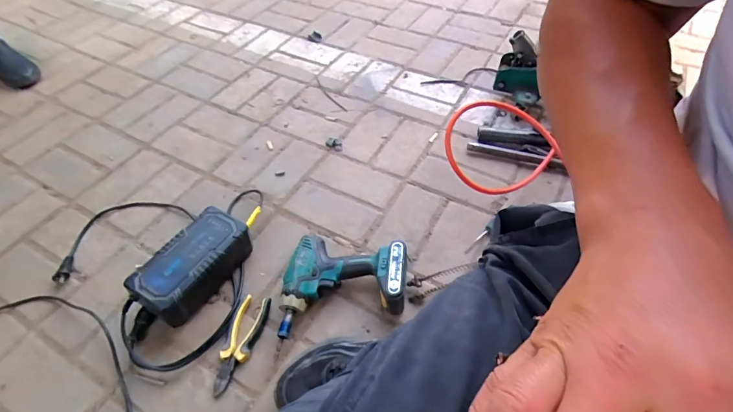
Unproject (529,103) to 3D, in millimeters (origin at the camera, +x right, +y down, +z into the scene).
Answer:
(389, -245, 928)

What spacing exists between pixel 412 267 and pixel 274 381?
0.976 ft

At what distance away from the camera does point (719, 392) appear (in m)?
0.119

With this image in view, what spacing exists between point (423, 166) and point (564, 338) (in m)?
0.720

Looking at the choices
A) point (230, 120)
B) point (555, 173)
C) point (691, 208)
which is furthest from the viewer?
point (230, 120)

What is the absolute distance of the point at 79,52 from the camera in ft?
3.778

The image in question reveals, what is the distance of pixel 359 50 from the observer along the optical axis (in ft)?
3.762

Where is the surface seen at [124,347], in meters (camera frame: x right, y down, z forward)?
(-0.381, 0.222, 0.610)

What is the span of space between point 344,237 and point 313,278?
0.129 m

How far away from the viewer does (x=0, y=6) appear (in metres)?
1.269

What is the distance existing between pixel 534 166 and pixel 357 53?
0.605m

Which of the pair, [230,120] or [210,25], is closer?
[230,120]

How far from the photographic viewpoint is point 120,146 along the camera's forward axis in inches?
35.52

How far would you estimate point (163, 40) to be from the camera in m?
1.184

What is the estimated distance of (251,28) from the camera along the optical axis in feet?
3.990

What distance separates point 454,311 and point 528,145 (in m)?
0.702

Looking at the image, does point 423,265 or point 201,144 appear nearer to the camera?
point 423,265

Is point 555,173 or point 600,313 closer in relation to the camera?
point 600,313

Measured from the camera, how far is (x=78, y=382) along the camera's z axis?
1.954 ft

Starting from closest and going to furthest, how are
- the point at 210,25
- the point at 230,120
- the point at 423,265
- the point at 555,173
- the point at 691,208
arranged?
the point at 691,208 → the point at 423,265 → the point at 555,173 → the point at 230,120 → the point at 210,25

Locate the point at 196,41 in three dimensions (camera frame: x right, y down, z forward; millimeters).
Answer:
(-518, -500, 1183)

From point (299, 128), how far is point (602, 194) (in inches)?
32.29

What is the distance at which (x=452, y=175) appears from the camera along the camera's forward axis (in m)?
0.843
